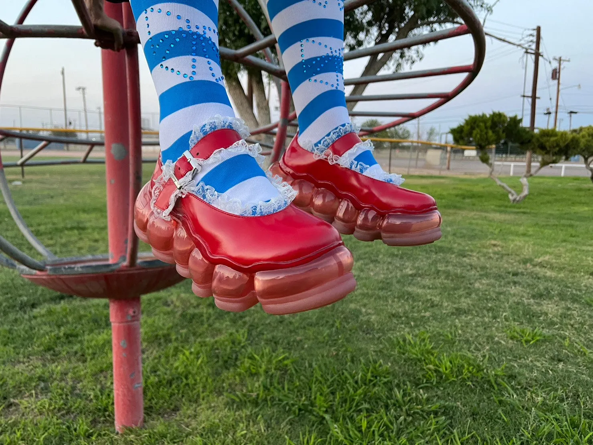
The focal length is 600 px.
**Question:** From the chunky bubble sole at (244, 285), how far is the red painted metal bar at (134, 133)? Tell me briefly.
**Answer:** About 33.7 centimetres apart.

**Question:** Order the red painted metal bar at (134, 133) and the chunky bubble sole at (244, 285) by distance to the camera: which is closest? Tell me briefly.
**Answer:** Going with the chunky bubble sole.

